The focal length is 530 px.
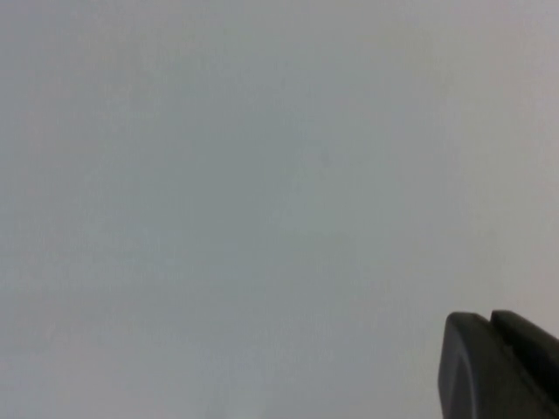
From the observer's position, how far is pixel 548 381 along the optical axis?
86mm

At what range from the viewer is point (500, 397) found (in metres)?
0.077

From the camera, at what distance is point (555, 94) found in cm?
49.9

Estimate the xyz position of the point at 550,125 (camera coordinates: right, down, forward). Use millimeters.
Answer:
(261, -87, 505)

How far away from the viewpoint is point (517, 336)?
3.80 inches

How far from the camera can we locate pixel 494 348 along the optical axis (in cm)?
9.1

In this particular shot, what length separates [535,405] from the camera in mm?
75

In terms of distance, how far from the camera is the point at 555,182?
1.699 feet

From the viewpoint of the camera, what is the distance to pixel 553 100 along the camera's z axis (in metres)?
0.501

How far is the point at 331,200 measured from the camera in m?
0.519
